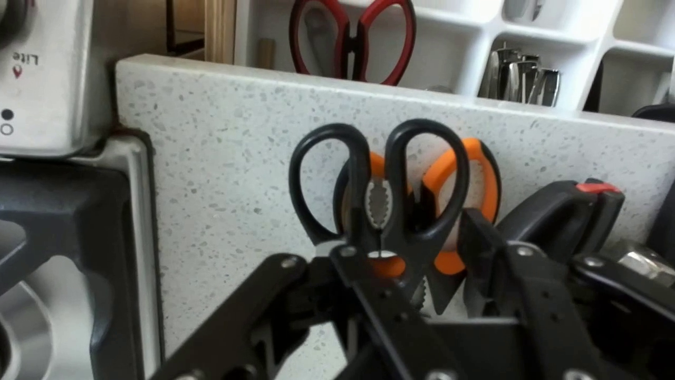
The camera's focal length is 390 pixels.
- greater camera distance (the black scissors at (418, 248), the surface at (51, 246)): the black scissors at (418, 248)
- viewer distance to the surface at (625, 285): 10.6cm
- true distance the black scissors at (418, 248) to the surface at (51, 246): 16.3cm
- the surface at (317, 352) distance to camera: 25.8cm
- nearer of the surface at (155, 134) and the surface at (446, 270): the surface at (155, 134)
